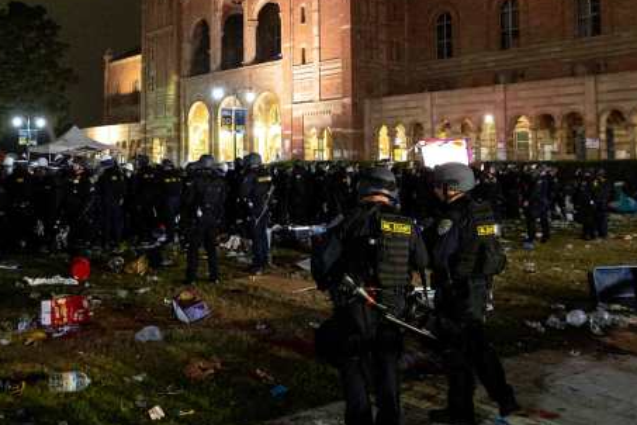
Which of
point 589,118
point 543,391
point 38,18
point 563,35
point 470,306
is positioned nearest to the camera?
point 470,306

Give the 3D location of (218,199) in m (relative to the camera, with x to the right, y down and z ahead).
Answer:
(-1.69, -0.23, 11.54)

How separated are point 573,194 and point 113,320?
16.3 meters

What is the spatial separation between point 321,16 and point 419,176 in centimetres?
2965

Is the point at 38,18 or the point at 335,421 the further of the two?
the point at 38,18

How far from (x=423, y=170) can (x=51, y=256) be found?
318 inches

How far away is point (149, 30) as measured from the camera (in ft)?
180

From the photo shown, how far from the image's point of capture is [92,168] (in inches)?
667

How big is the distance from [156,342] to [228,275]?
4.46m

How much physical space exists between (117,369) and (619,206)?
2304 centimetres

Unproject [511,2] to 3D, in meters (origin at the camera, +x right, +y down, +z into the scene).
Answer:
(11.17, -12.64, 42.79)

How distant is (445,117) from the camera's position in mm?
39131

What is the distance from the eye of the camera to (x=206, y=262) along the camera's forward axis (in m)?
13.8

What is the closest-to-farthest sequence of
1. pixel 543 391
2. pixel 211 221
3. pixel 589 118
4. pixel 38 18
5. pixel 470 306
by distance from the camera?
1. pixel 470 306
2. pixel 543 391
3. pixel 211 221
4. pixel 589 118
5. pixel 38 18

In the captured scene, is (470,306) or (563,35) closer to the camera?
(470,306)

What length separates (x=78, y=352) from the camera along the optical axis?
24.7 feet

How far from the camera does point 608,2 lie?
129 ft

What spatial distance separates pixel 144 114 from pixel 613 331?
164ft

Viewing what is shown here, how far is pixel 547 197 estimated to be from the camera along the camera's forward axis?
61.3 feet

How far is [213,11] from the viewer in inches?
1967

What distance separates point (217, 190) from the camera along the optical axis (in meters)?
11.4

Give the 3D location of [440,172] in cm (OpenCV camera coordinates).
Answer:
(98, -36, 608)
